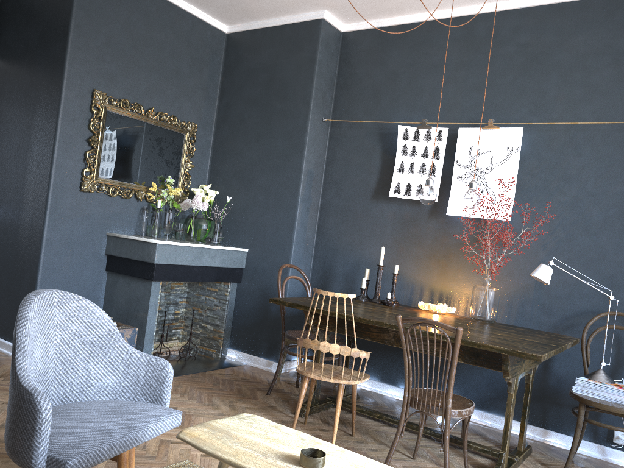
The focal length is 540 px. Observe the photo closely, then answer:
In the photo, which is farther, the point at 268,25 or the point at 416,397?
the point at 268,25

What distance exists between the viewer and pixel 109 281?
429 centimetres

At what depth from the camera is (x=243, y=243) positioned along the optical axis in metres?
4.77

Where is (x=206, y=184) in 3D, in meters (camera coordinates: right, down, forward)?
(-0.99, -0.55, 5.08)

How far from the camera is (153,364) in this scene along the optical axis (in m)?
2.09

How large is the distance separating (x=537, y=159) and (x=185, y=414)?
2.83 m

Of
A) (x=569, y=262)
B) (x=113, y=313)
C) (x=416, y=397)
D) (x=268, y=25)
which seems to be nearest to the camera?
(x=416, y=397)

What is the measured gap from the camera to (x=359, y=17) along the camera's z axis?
14.7 feet

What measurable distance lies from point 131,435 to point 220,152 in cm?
357

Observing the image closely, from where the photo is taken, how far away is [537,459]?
3.18 meters

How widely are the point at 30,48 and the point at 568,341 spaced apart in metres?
4.31

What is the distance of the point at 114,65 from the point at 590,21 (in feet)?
11.2

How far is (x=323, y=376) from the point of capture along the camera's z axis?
2.98 meters

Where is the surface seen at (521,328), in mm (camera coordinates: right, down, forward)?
(1351, 552, 3488)

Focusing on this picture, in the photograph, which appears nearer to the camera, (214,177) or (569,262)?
(569,262)

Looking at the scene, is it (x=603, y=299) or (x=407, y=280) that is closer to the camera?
(x=603, y=299)

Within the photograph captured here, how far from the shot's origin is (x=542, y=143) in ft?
12.1

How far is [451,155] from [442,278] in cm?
93

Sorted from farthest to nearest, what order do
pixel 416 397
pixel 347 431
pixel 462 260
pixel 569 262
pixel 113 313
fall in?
pixel 113 313, pixel 462 260, pixel 569 262, pixel 347 431, pixel 416 397

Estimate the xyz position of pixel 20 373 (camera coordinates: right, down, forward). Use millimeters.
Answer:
(-869, 391, 1610)

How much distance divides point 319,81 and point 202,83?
3.73ft

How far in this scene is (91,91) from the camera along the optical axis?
13.2 feet

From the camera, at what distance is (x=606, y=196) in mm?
3455
